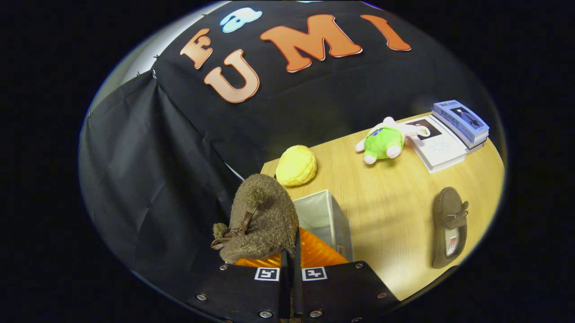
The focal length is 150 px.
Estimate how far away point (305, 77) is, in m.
0.539
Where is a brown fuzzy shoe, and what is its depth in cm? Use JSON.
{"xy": [263, 220], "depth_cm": 12.2}
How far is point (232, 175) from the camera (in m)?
1.008
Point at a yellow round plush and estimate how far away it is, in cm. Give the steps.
Position in the image: (296, 166)
Opposite edges: (275, 171), (316, 160)
Size in the image = √((316 - 275)² + (171 - 160)²) = 42 px
Physical size ≈ 14.9 cm
Depth = focal length × physical size / size in the image = 150 × 14.9 / 42 = 53.2 cm
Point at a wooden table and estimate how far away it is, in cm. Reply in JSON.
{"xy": [391, 202], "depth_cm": 31.5}
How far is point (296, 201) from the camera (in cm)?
26.3
